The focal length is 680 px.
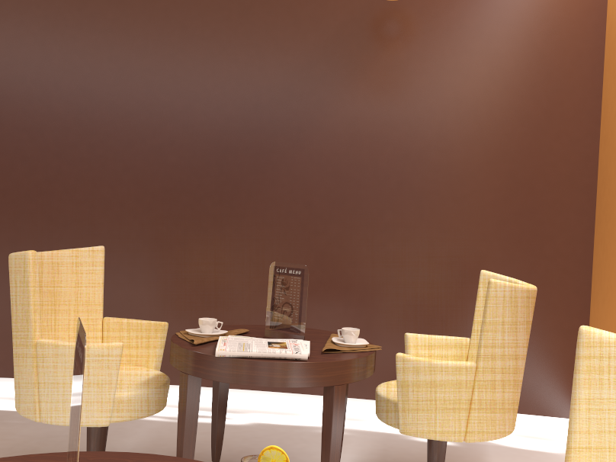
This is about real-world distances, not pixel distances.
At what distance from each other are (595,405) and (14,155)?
3.97 m

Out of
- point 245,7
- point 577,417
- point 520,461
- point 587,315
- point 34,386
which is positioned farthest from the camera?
point 245,7

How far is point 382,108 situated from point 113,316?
218 cm

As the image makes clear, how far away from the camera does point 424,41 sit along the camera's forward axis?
4.27 metres

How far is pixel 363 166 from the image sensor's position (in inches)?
170

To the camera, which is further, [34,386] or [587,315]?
[587,315]

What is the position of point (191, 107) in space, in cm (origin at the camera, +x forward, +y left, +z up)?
(440, 75, 80)

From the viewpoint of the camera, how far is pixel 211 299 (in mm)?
4407

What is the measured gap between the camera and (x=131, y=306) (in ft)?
14.5

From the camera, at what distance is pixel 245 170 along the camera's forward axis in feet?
14.4

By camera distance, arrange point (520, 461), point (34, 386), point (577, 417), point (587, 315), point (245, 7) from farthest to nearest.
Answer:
point (245, 7) → point (587, 315) → point (520, 461) → point (34, 386) → point (577, 417)

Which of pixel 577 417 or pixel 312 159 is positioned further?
pixel 312 159

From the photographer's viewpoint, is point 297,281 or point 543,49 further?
point 543,49

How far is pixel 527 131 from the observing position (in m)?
4.17

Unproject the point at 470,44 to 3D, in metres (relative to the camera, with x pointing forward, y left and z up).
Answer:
(4.23, -1.03, 1.19)

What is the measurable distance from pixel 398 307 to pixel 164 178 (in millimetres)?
1718

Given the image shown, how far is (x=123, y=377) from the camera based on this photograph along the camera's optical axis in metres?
3.02

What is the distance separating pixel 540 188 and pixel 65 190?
3.01 m

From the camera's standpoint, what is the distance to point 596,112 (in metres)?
4.10

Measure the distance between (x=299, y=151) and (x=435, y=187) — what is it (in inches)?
35.5

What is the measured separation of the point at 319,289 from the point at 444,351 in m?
1.20

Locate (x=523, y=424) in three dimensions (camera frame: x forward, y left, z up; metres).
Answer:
(4.27, -1.37, -1.23)

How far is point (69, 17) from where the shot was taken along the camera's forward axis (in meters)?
4.36
